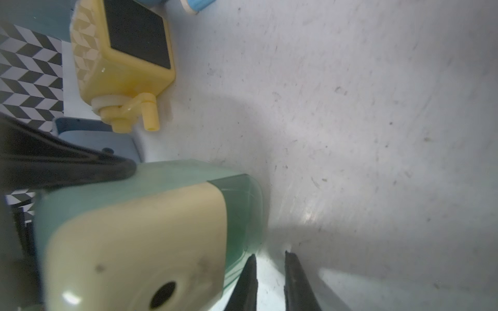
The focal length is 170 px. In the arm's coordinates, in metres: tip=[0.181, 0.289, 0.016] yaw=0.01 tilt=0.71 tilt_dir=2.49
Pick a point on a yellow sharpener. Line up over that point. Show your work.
Yellow sharpener: pixel (121, 70)
Going straight down, the gripper lands at: (274, 252)
Offset right in the picture ~ -0.101 m
Offset up in the picture ~ 0.107 m
Picture right, in the arm's axes = (cos(yaw), sin(yaw)) = (cos(0.01), sin(0.01)) = (1.000, 0.010)
Picture up, in the arm's axes = (-sin(yaw), cos(yaw)) = (-0.010, 1.000)
Move = offset right * picture right + offset up * picture up = -0.101 * (1.000, 0.010) + 0.107 * (-0.010, 1.000) = (-0.102, 0.106) m
New position = tip + move = (0.181, 0.289) + (-0.102, 0.106) = (0.079, 0.395) m
Length of the move = sqrt((-0.102)**2 + 0.106**2) = 0.147 m
Lined up before the move (within 0.02 m)? 0.147 >= 0.02, so no
